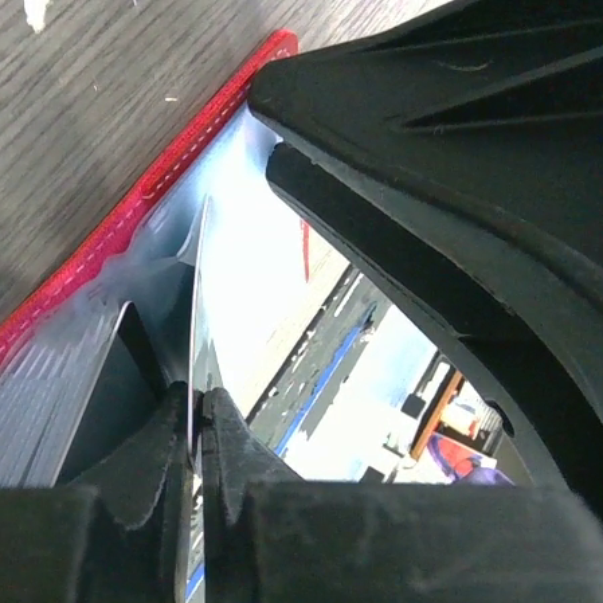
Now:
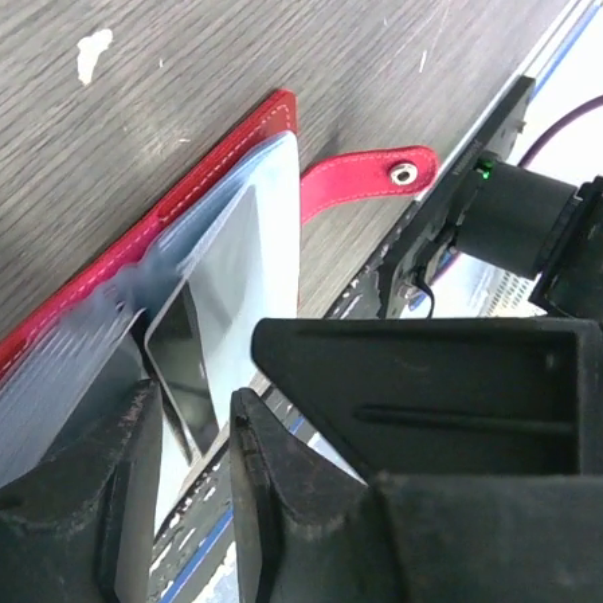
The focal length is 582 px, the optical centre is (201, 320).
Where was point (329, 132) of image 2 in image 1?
hidden
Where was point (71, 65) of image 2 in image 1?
[15, 2]
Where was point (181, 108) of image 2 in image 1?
[165, 57]
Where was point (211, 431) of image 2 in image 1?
hidden
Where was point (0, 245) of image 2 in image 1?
out of view
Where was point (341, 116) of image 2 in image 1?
hidden
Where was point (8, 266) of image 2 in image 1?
out of view
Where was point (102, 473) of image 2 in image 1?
on the gripper
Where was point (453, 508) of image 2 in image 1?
on the gripper
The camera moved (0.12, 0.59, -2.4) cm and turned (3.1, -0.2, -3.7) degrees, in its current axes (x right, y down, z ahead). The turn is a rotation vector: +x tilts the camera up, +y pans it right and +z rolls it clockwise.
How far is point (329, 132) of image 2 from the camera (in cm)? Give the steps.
Match in image 1: hidden, so can't triangulate
Depth by eye ≈ 20.2 cm
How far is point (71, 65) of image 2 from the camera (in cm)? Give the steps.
Match in image 1: (15, 2)
Lens distortion: small
With the camera's turn undone = (15, 2) rotated by (-3.1, 0.2, 3.7) degrees = (42, 31)
Disparity in y = 31 - 65 = -34 px
Pixels from centre = 31 - 320 = -289 px
Depth = (focal length * move down - pixels from centre * move ahead) / disparity = (582 * 0.59 - (-289) * (-2.4)) / (-34) = (343.38 - 693.6) / (-34) = -350.22 / (-34) = 10.3 cm
